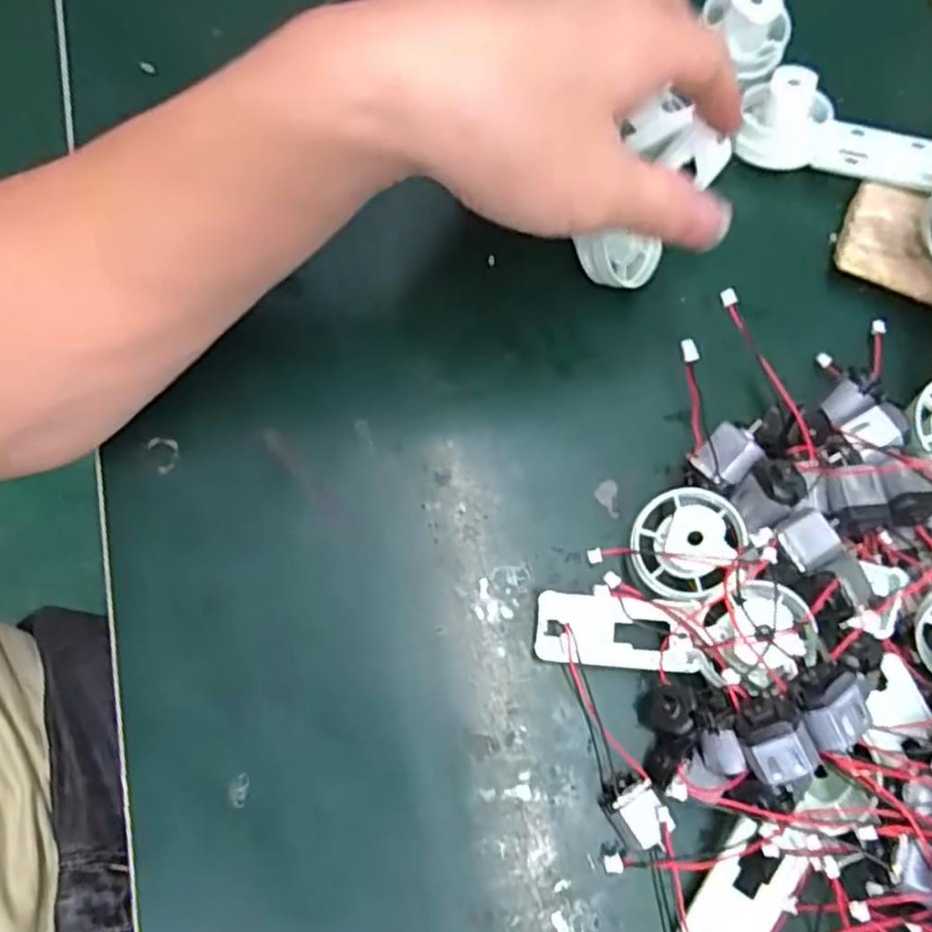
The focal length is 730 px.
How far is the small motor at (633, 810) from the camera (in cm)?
25.7
